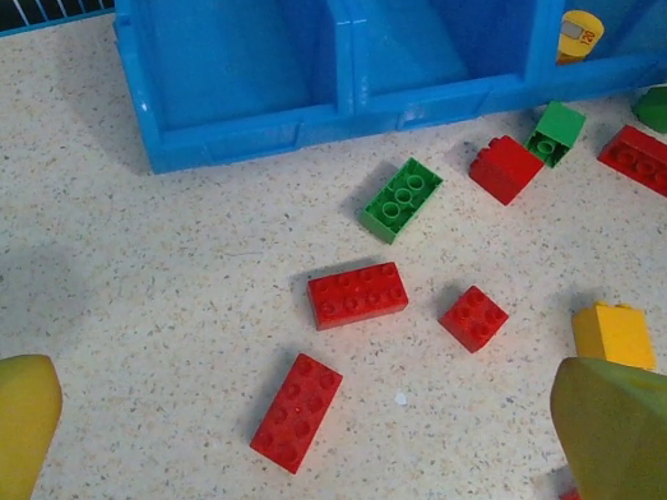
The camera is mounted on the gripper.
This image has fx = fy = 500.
[request] Measuring in pixels up from the bottom edge of the photo, is the green lego at (388, 214) at a lesser height than the red lego at (288, 426)? Return JSON.
[reply] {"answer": "no"}
[request] Reading the photo row by row from the top, which of the green lego at (388, 214) or the red lego at (288, 426) would you reach first? Return JSON.
[reply] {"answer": "the green lego"}
